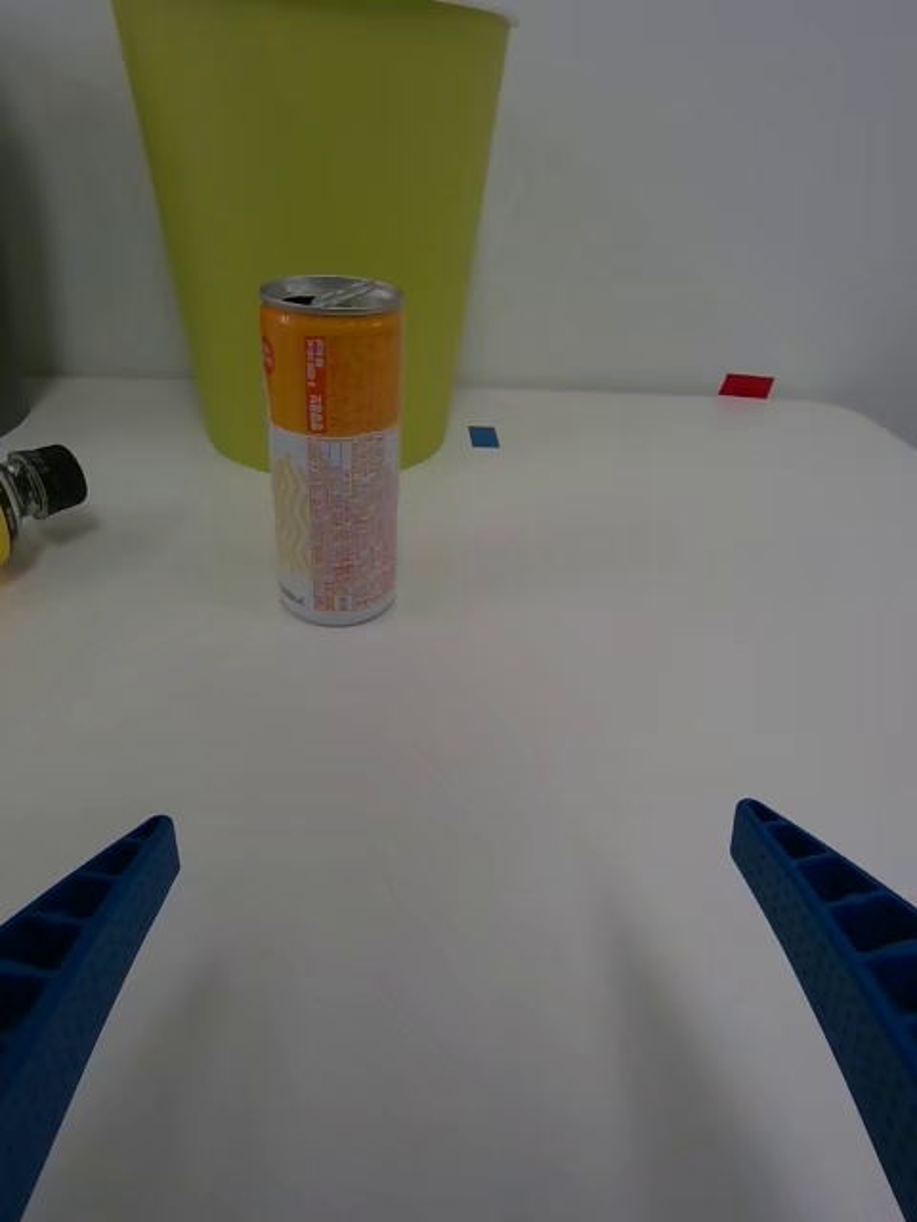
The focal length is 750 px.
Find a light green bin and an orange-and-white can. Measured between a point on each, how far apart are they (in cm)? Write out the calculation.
Light green bin: pixel (314, 210), depth: about 35.5 cm
Orange-and-white can: pixel (333, 453), depth: about 27.7 cm
Offset across the image: about 13.5 cm
Depth offset = 35.5 - 27.7 = 7.8 cm
Distance = sqrt(offset across the image^2 + depth offset^2) = sqrt(13.5^2 + 7.8^2) = 15.6 cm
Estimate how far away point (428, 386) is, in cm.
44.7
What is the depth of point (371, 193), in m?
0.36
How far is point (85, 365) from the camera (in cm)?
56.1
